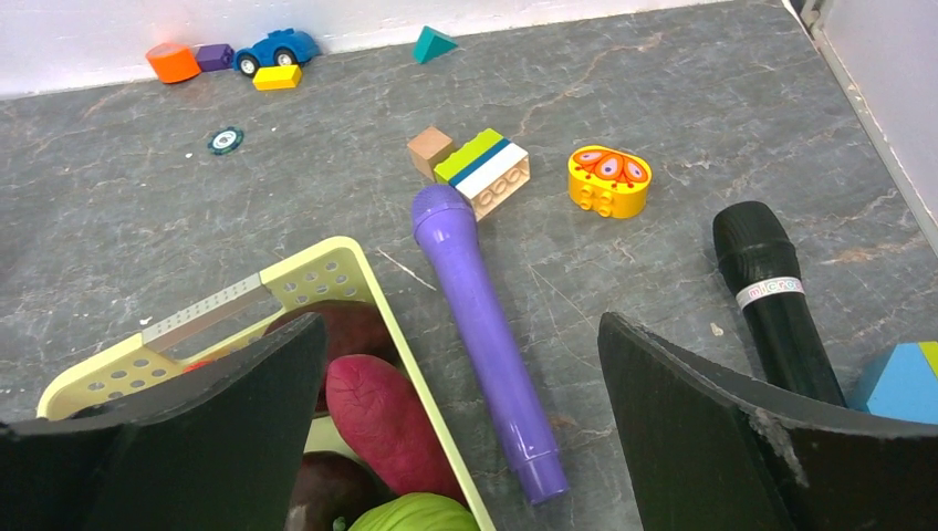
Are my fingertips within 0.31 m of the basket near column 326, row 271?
Yes
